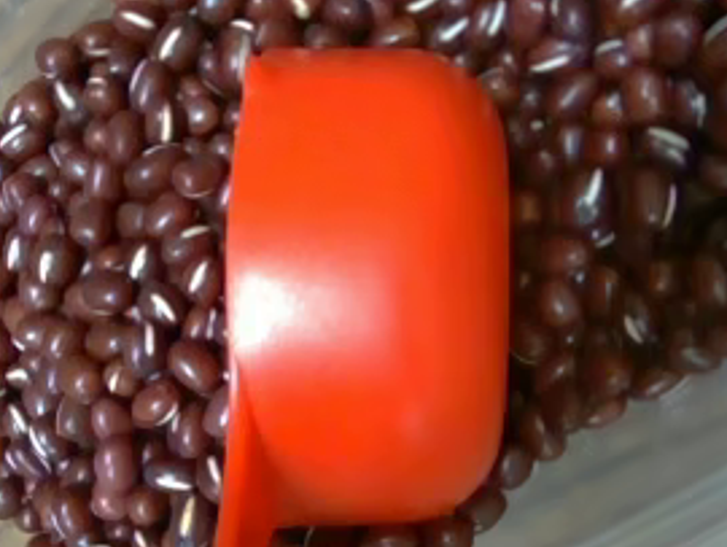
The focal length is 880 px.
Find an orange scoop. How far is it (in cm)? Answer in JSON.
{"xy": [364, 219], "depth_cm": 8.9}
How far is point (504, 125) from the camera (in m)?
0.108
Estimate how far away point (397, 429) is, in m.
0.090
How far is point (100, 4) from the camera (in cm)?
16.8
